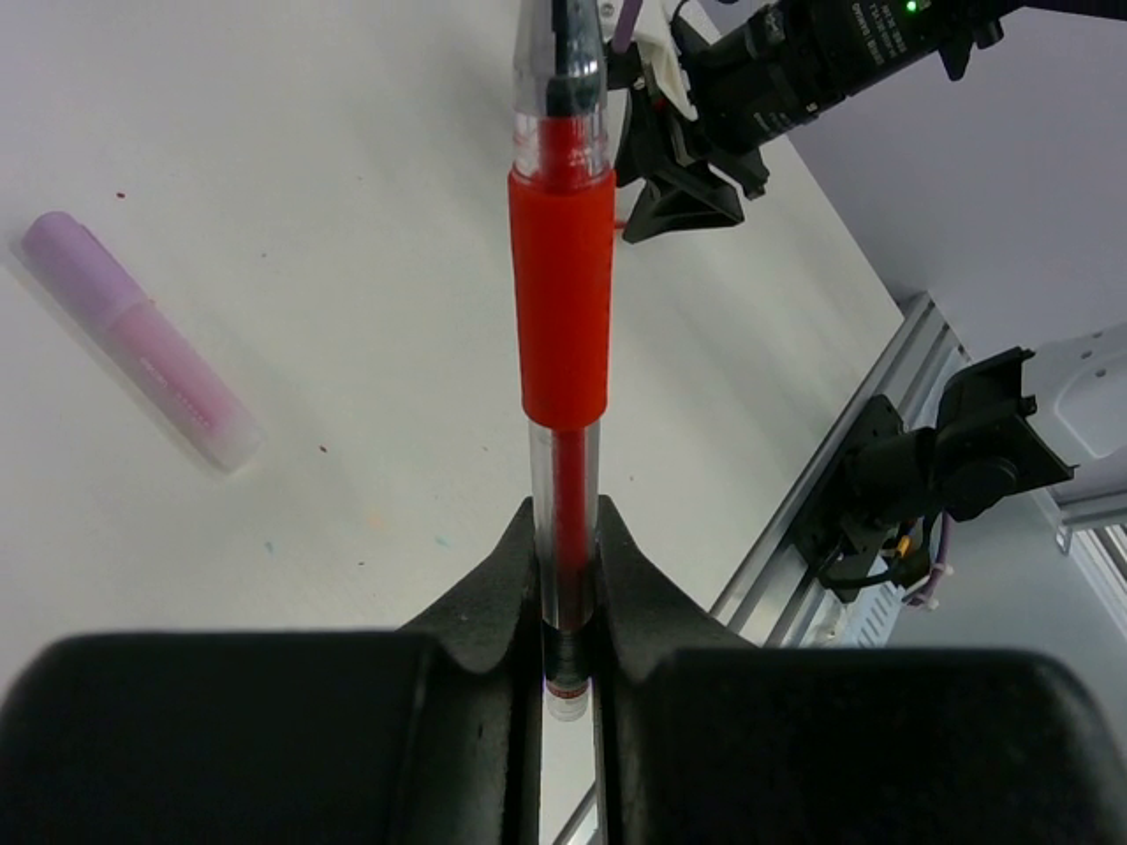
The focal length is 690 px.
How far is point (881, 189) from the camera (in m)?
0.705
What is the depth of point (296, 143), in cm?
35.0
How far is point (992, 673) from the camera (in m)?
0.034
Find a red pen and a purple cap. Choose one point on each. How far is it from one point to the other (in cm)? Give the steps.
Red pen: pixel (560, 180), depth ≈ 6.3 cm
Purple cap: pixel (83, 277), depth ≈ 26.1 cm
Offset in the image plane ≈ 18.9 cm
Depth offset = 26.1 - 6.3 = 19.8 cm
Total distance = sqrt(offset in the image plane^2 + depth offset^2) = sqrt(18.9^2 + 19.8^2) = 27.4 cm
